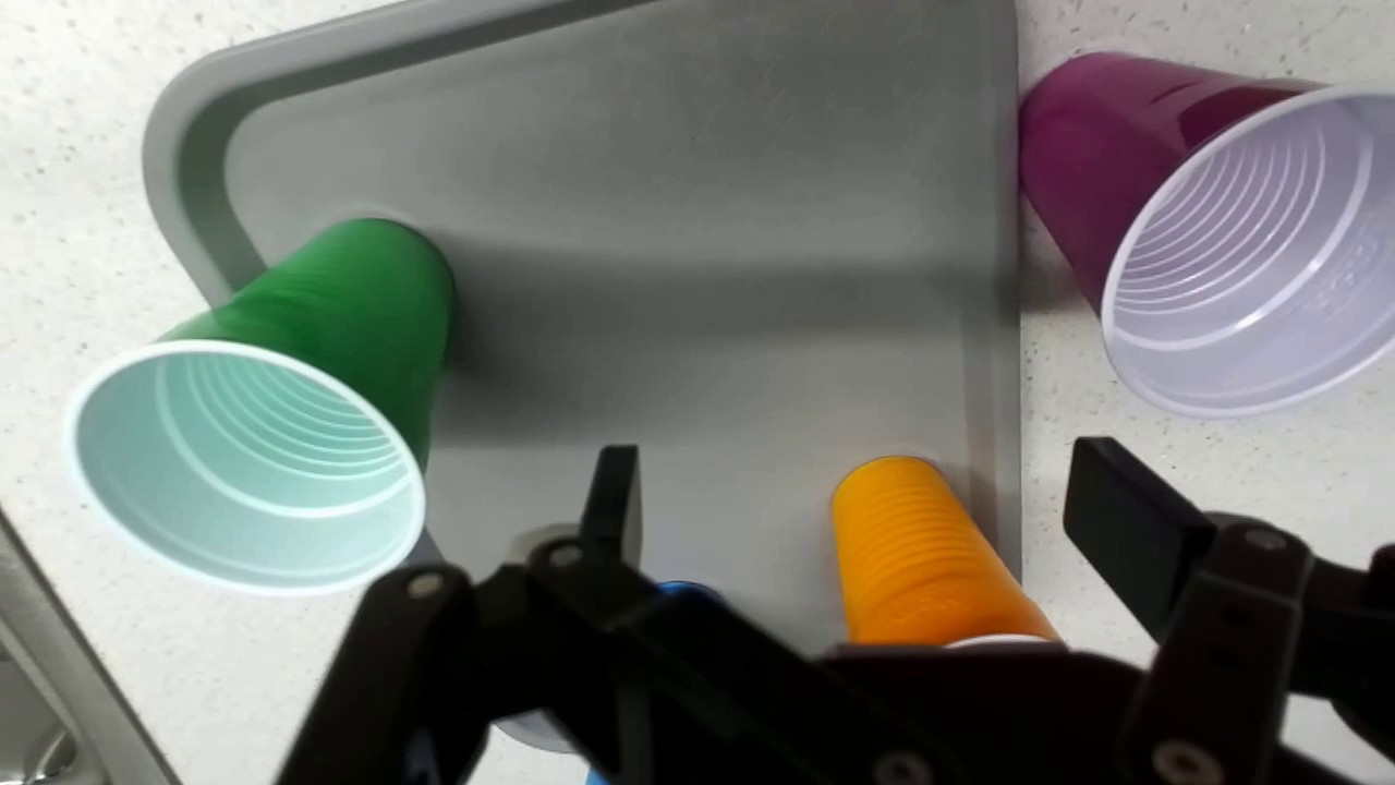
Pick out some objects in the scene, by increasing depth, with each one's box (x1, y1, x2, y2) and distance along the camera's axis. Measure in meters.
1. purple plastic cup: [1020, 53, 1395, 416]; 0.255 m
2. green plastic cup: [66, 219, 454, 595]; 0.273 m
3. orange plastic cup: [832, 456, 1058, 645]; 0.314 m
4. gray tray: [145, 0, 1020, 652]; 0.316 m

